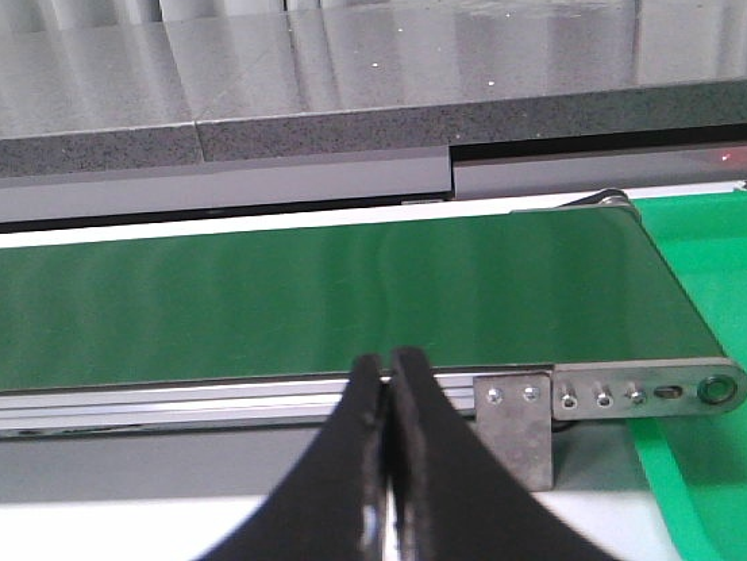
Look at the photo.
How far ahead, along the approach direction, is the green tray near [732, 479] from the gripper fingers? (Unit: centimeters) 15.4 cm along the approach axis.
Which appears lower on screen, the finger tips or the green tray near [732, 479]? The green tray near [732, 479] is lower in the picture.
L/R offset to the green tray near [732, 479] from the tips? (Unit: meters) About 0.159 m right.
